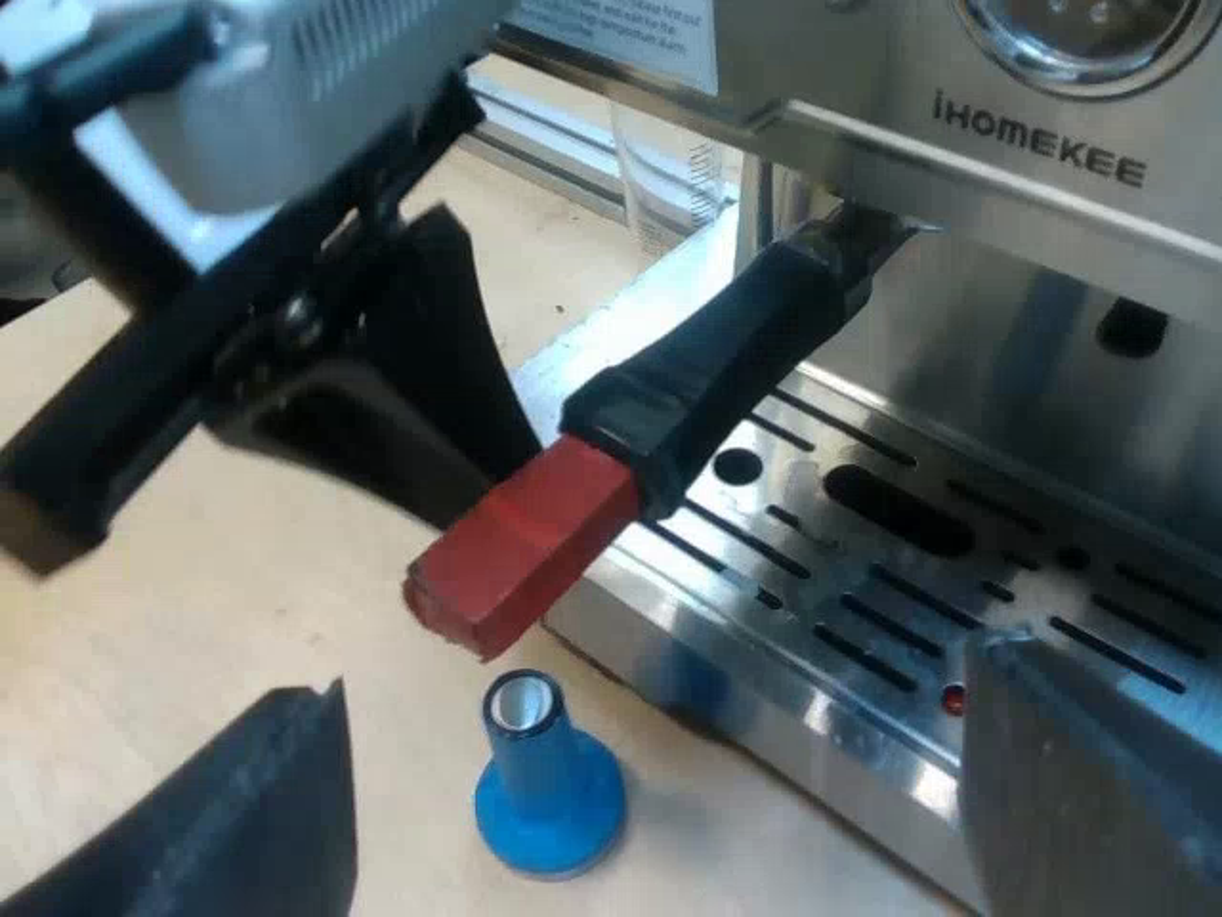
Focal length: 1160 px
how far away is the blue tamper @ (545, 774) from the espresso machine @ (1032, 383)
I need it in centimeters. No need to be exact. 20 centimeters.
how far away is the holder @ (736, 354) from the table @ (230, 612)
I need it in centimeters. No need to be exact. 29 centimeters.
For a two-finger grasp, how wide is the blue tamper @ (545, 774), in centimeters? No need to be exact. 5 centimeters.
Depth check: which is nearer the camera, the table @ (230, 612) or the espresso machine @ (1032, 383)? The espresso machine.
How far does the blue tamper @ (545, 774) lie from the point of view of this shot, in centimeters? No need to be exact. 35 centimeters.
